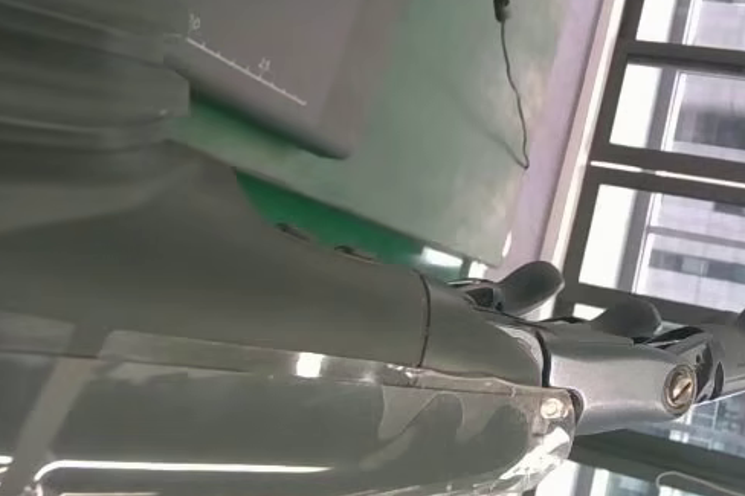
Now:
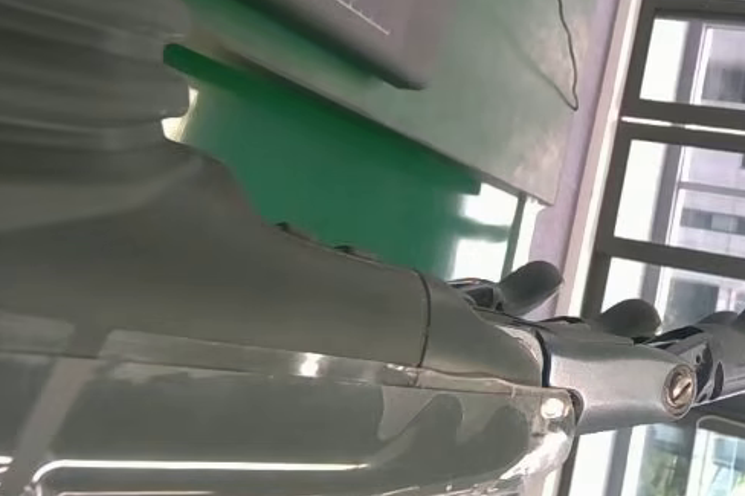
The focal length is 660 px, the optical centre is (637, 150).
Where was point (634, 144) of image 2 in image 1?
[602, 189]
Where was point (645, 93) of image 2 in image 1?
[615, 138]
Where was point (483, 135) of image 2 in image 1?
[419, 199]
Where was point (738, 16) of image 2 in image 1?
[711, 64]
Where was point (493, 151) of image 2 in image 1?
[431, 215]
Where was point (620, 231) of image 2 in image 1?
[585, 277]
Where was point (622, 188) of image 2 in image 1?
[588, 233]
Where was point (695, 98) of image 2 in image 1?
[667, 143]
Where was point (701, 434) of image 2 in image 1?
[664, 489]
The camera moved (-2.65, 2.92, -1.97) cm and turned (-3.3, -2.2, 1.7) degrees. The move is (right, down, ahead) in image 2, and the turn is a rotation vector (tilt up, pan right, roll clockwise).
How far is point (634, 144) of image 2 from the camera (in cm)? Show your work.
In image 1: (602, 189)
Lens distortion: small
Corrected for the turn = (602, 189) rotated by (3.3, 2.2, -1.7) degrees = (628, 152)
Shift in y = 152 - 144 = 8 px, too small to triangulate
Depth by eye ≈ 300.8 cm
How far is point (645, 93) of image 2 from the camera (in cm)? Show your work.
In image 1: (615, 138)
Lens distortion: small
Corrected for the turn = (615, 138) rotated by (3.3, 2.2, -1.7) degrees = (639, 100)
Shift in y = 100 - 93 = 7 px, too small to triangulate
Depth by eye ≈ 306.3 cm
